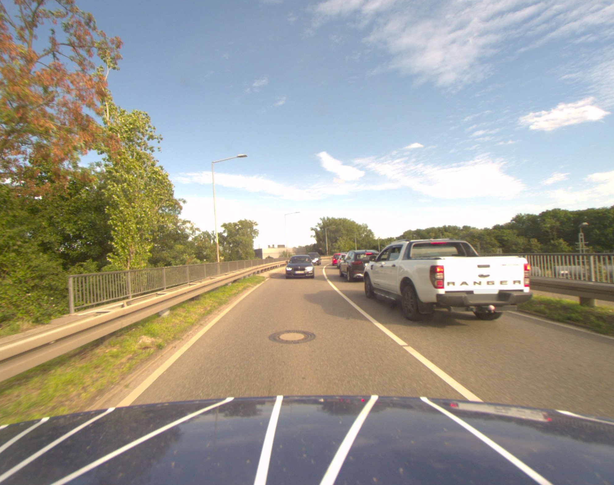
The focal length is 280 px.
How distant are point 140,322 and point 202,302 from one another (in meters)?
4.09

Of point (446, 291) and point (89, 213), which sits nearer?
point (446, 291)

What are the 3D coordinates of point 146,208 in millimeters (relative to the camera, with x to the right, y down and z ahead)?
(-6329, -1340, 10534)

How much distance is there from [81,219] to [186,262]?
6.20 metres

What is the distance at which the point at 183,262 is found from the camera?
57.9ft

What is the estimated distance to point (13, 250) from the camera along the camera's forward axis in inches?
256

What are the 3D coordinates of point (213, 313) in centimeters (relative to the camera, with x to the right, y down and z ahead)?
(-257, 194, 735)

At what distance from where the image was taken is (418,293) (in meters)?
5.80

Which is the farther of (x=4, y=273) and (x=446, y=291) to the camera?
(x=4, y=273)

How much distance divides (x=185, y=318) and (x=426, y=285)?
17.7 feet

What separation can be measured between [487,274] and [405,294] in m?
1.85

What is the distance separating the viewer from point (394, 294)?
719 centimetres

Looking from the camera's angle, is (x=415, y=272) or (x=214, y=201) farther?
(x=214, y=201)

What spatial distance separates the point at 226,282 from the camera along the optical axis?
10442 mm

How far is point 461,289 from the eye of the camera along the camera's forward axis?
5.20 m

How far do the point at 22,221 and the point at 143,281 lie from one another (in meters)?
4.57

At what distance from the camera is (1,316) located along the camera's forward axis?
540 centimetres

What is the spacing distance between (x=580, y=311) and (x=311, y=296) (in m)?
6.95

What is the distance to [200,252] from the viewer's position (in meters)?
19.7

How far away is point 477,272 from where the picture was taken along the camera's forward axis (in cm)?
525

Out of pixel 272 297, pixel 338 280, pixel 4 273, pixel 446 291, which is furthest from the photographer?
pixel 338 280

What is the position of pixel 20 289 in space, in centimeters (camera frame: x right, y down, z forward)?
(-740, 120, 649)

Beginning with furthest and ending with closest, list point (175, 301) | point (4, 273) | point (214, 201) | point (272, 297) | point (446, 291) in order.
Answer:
point (214, 201) > point (272, 297) > point (4, 273) > point (175, 301) > point (446, 291)
